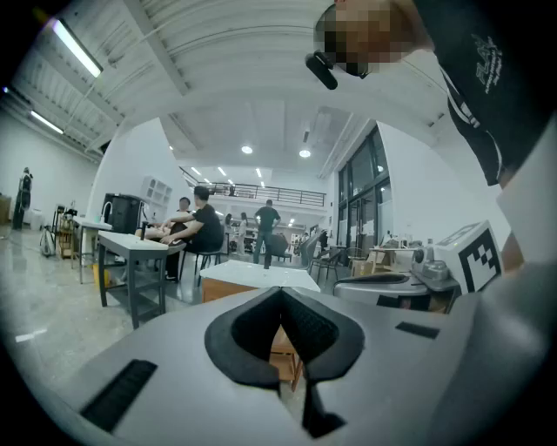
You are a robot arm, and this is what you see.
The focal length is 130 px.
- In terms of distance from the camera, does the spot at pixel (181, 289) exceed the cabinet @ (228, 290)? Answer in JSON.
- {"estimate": true}
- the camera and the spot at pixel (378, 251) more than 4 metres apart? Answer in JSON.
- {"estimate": false}
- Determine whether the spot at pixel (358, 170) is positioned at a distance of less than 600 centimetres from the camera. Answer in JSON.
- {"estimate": true}
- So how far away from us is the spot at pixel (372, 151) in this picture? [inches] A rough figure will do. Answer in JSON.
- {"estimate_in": 134}
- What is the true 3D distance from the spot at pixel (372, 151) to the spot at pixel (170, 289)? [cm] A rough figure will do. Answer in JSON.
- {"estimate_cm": 561}
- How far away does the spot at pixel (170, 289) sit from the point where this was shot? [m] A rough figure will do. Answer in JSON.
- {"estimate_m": 1.06}
